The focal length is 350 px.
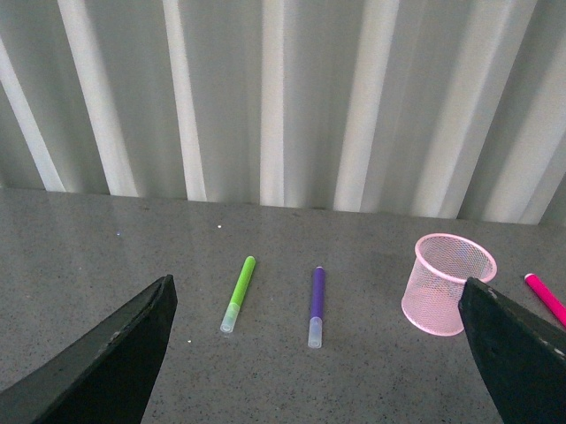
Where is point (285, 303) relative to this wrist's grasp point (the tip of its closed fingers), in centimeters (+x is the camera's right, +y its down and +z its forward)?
(-0.6, 9.3, 36.8)

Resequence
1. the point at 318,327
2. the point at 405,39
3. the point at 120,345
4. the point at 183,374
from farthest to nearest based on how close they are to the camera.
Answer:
the point at 405,39, the point at 318,327, the point at 183,374, the point at 120,345

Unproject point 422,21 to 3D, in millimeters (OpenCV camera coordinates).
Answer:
(210, -294, 526)

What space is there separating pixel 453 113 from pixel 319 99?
0.731 feet

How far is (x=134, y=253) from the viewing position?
21.65 inches

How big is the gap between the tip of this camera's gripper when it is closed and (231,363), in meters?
0.33

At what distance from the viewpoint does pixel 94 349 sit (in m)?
0.07

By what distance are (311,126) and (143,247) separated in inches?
13.65

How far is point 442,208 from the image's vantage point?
670 mm

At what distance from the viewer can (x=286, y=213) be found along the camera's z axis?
670 millimetres

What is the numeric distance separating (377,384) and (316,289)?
14.6 cm

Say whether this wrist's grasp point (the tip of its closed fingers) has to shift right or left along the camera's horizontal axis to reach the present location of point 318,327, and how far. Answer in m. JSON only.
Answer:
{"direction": "right", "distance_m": 0.035}

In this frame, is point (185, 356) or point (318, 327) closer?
point (185, 356)

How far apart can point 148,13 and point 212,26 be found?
0.342ft

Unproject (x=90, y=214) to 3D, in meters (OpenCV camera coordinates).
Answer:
(-0.352, -0.006, 0.643)

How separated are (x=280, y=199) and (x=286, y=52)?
0.26m

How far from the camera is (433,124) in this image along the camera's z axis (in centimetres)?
61.9

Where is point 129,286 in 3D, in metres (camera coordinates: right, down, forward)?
(-0.212, 0.096, 0.486)

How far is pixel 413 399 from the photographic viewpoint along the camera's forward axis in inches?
14.20

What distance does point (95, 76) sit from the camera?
565 millimetres

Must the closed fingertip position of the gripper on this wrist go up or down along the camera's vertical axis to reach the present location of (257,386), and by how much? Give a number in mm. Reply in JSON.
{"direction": "down", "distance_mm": 155}

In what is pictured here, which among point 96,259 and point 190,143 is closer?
point 96,259

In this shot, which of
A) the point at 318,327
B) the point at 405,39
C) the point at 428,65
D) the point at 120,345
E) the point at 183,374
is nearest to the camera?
the point at 120,345

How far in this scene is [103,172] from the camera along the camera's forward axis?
714 mm

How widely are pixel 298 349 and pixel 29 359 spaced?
0.976 feet

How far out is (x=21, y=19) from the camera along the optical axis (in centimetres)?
54.5

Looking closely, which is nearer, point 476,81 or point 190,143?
point 476,81
